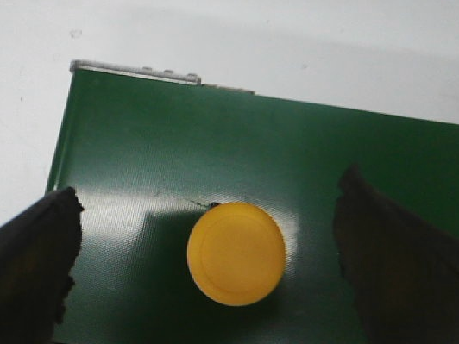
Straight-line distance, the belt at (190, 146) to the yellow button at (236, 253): 95mm.
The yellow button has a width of 38mm.
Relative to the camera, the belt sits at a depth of 243mm.
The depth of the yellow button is 157mm.
